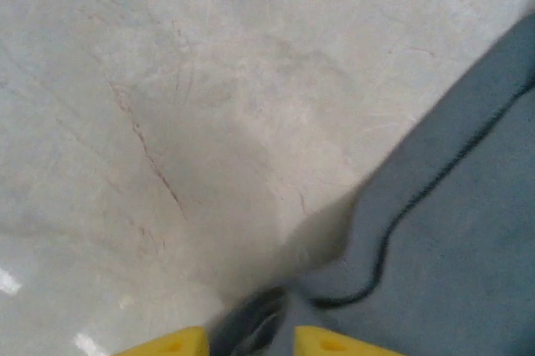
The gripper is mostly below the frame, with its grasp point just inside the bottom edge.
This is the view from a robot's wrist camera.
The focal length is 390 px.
What is the separation between the fingertips and the t-shirt at (469,260), in millimeters? Leave out the unit. 88
